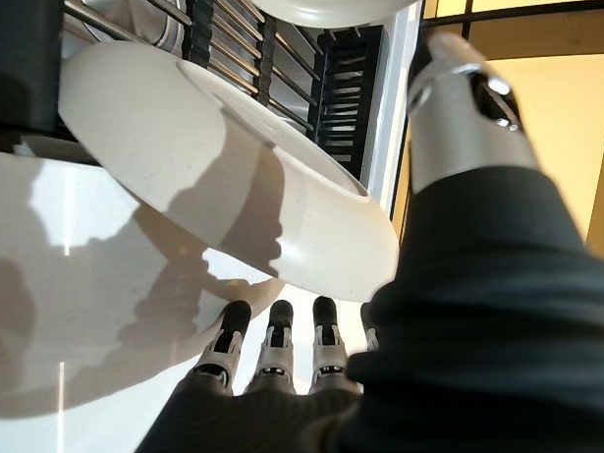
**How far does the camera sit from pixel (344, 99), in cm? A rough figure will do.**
33 cm.

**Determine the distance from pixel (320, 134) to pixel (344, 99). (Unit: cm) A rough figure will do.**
4 cm.

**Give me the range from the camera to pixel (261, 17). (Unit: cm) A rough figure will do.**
24 cm.

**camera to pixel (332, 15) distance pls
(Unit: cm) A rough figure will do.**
25 cm.

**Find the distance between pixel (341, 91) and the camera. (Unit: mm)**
329 mm.

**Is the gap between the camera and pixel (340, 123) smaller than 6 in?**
Nope.

